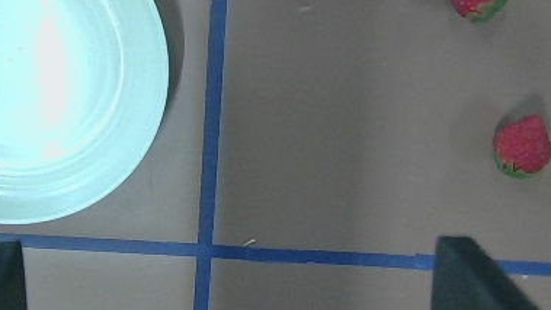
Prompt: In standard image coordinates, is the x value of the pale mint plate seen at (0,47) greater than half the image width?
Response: no

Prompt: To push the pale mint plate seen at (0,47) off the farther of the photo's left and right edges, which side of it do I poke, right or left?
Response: left

